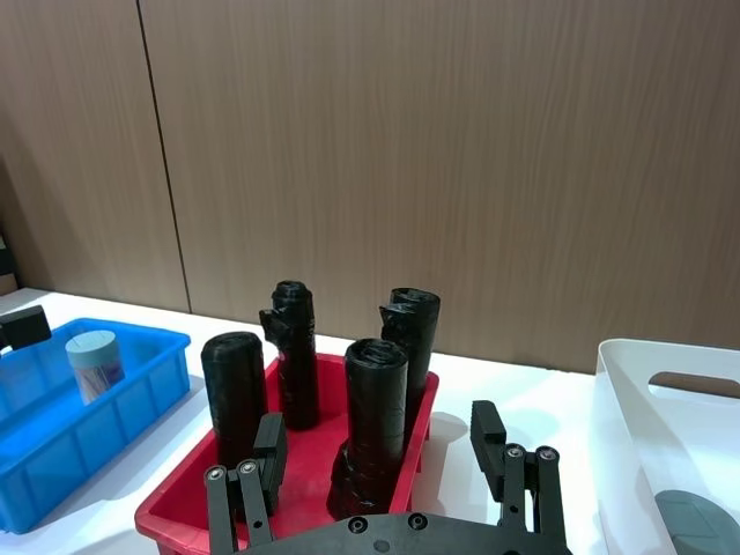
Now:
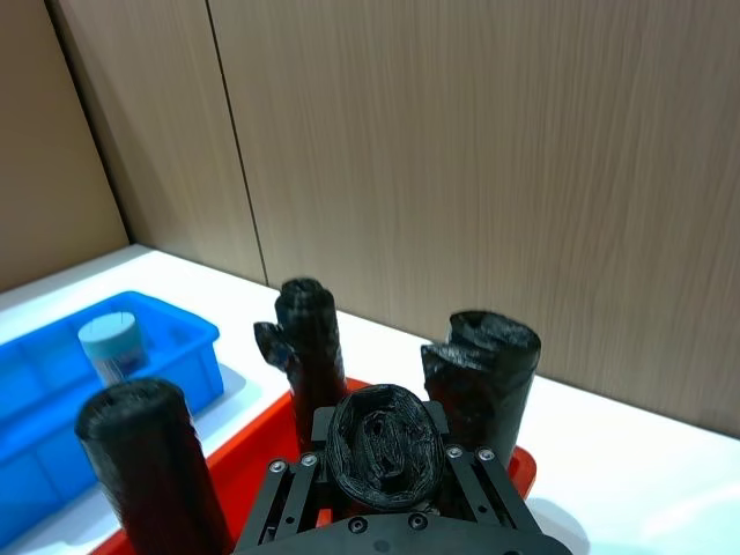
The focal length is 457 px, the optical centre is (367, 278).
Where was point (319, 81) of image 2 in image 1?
[255, 150]
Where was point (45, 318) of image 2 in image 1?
out of view
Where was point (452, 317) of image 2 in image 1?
[391, 291]
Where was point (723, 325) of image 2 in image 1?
[518, 300]
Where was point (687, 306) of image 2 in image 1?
[500, 291]
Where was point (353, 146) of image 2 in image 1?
[281, 197]
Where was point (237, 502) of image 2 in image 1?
hidden
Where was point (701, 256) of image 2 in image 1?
[504, 261]
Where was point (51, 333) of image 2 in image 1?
[19, 356]
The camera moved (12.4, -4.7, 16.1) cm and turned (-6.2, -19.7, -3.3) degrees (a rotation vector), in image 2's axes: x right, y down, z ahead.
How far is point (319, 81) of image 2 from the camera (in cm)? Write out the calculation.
Match in image 1: (255, 150)
Lens distortion: small
Corrected for the turn = (255, 150) rotated by (6.2, 19.7, 3.3) degrees = (422, 96)
Parallax in x = 422 - 319 = 103 px
Pixels from centre = 422 - 367 = 55 px
Depth = (focal length * move right - pixels from centre * move ahead) / parallax = (457 * 12.4 - 55 * 16.1) / 103 = (5666.8 - 885.5) / 103 = 4781.3 / 103 = 46.4 cm
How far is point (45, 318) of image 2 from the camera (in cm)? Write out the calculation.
Match in image 1: out of view, so can't triangulate
Estimated depth: about 64.3 cm
